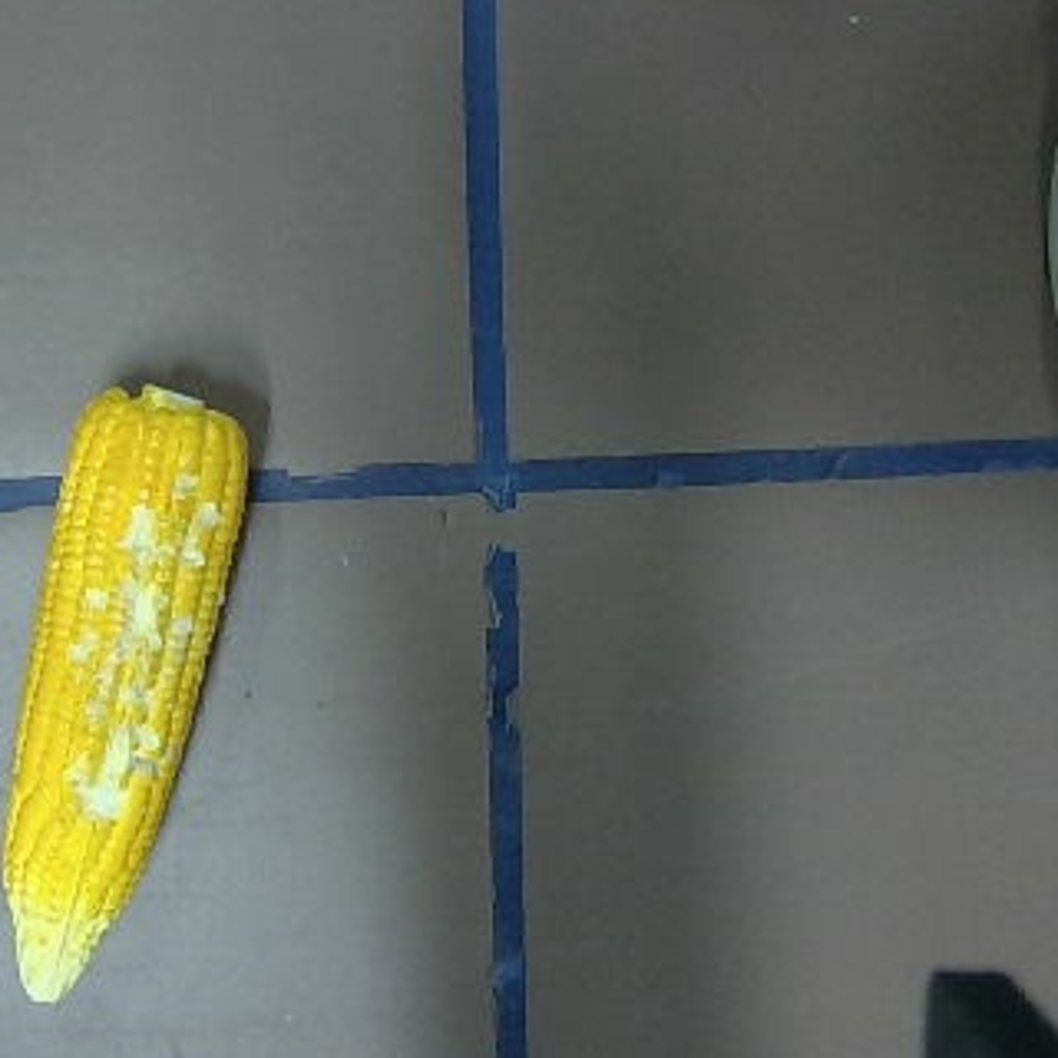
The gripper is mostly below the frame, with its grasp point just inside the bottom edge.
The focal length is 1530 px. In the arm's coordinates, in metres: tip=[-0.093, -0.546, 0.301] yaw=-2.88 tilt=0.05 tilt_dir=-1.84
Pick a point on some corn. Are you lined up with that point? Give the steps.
Corn: at (153, 490)
Where the gripper would land: (350, 584)
Gap right in the image ≈ -0.054 m
Gap up in the image ≈ 0.034 m
Image right, in the arm's axes = (cos(yaw), sin(yaw)) = (cos(-2.88), sin(-2.88)) = (-0.966, -0.259)
Image up, in the arm's axes = (-sin(yaw), cos(yaw)) = (0.259, -0.966)
Move = gap right · image right + gap up · image up = -0.054 · (-0.966, -0.259) + 0.034 · (0.259, -0.966) = (0.061, -0.019) m
Goal = tip + move = (-0.093, -0.546) + (0.061, -0.019) = (-0.032, -0.565) m
Distance to move = √(0.061² + (-0.019)²) = 0.064 m
Lined up (within 0.02 m)? 0.064 ≥ 0.02, so no
